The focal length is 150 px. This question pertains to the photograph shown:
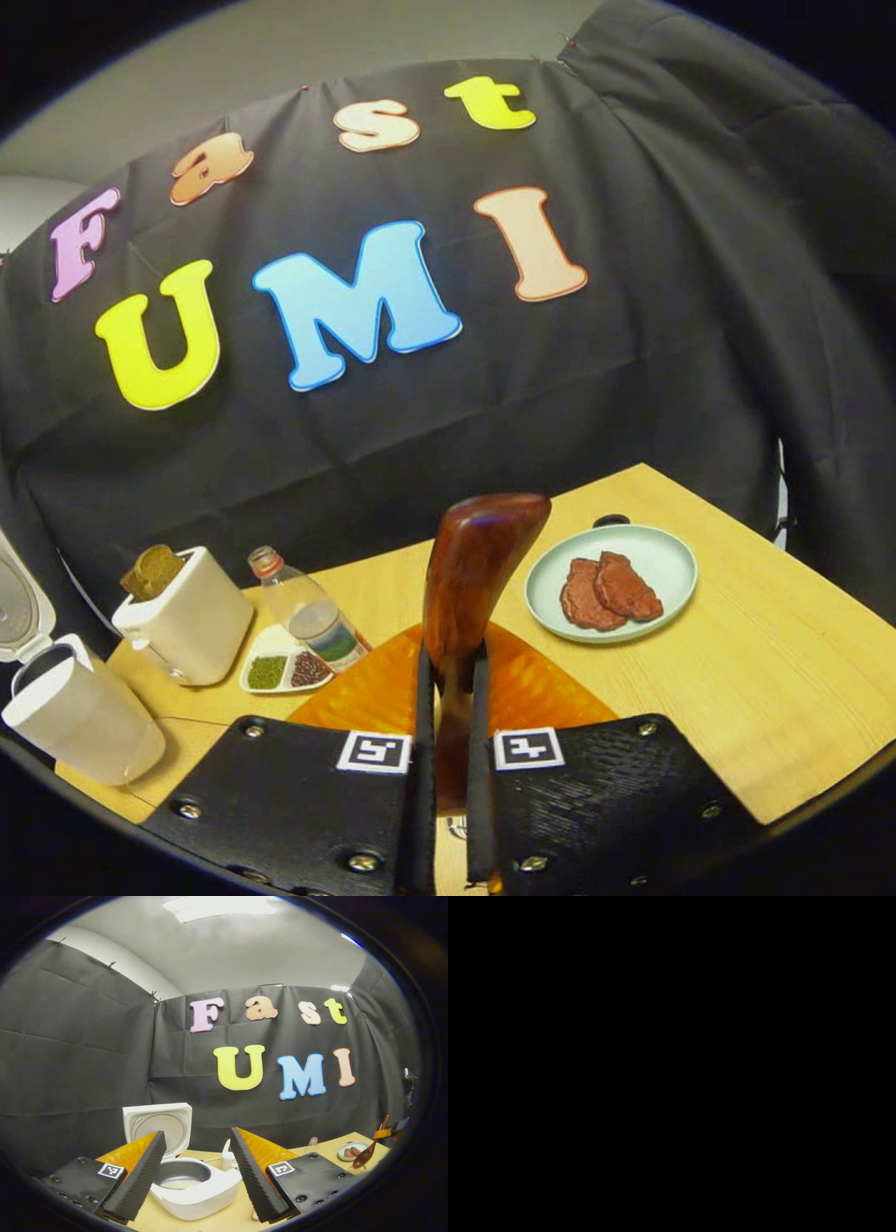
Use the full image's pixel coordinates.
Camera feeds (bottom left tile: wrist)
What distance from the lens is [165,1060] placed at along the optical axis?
3.601ft

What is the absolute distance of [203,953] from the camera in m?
2.017

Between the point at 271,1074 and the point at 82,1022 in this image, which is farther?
the point at 271,1074

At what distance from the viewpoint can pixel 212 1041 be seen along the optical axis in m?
1.083

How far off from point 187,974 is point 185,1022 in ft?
7.671

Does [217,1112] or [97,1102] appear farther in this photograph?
[217,1112]

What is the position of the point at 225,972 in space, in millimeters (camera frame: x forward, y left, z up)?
(2554, -125, 2134)

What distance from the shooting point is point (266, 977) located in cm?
252.2

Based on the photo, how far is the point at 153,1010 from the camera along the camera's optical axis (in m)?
1.245

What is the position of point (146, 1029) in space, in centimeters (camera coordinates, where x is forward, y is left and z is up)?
(111.9, 65.6, 34.6)

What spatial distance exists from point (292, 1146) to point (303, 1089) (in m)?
0.443

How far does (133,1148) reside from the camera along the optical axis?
92mm

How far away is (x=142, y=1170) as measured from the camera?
6.7 cm

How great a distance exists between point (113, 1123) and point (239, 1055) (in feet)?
3.227

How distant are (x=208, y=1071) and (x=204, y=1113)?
0.326 m

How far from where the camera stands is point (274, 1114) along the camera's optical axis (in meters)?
0.876

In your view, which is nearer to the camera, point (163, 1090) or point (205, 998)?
point (163, 1090)
